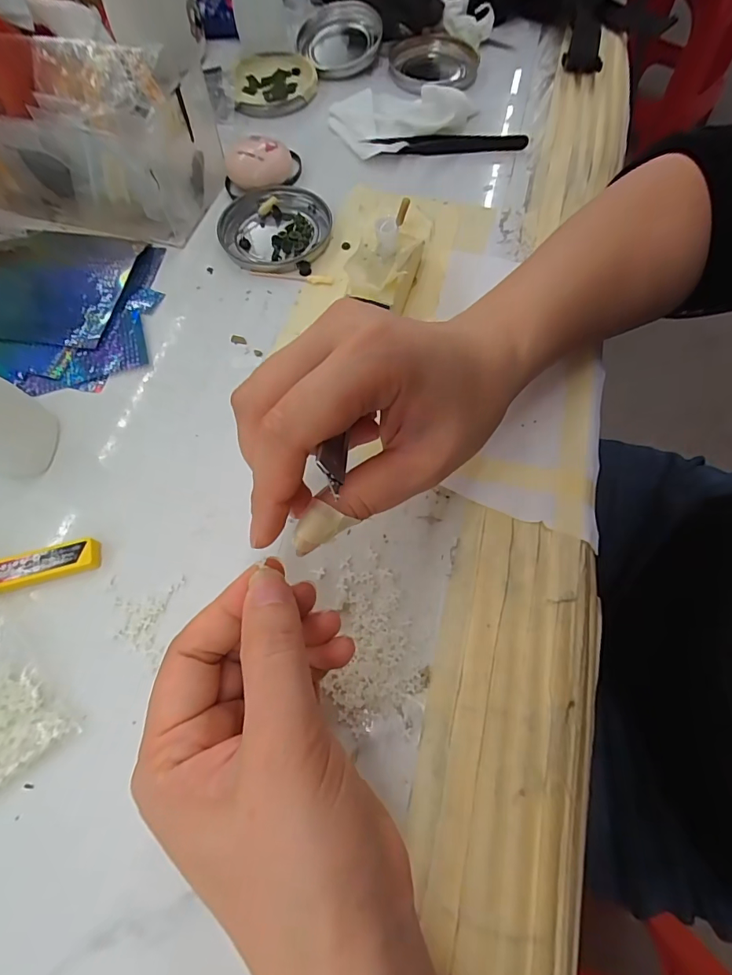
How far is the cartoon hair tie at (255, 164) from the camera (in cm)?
33.4
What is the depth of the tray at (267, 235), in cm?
32.1
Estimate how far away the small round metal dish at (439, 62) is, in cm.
40.1
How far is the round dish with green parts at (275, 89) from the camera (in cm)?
39.1
